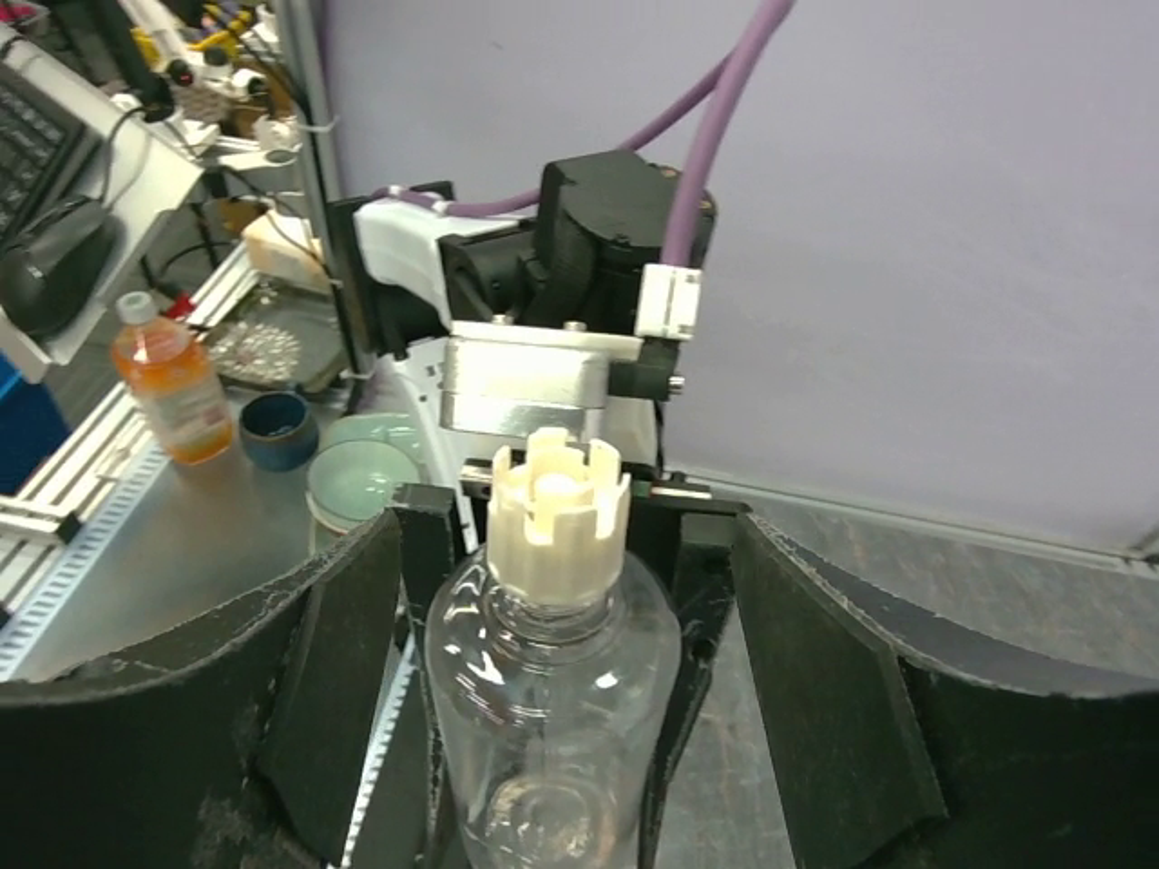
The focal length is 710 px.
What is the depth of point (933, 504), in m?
0.91
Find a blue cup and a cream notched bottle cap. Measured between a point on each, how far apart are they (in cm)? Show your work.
Blue cup: at (279, 426), depth ≈ 83.2 cm
Cream notched bottle cap: at (556, 511), depth ≈ 14.7 cm
Difference in the image plane ≈ 34.7 cm
Depth difference = 83.2 − 14.7 = 68.5 cm
Total distance = √(difference in the image plane² + depth difference²) = √(34.7² + 68.5²) = 76.8 cm
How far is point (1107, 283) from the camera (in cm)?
65.8
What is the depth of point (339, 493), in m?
0.72
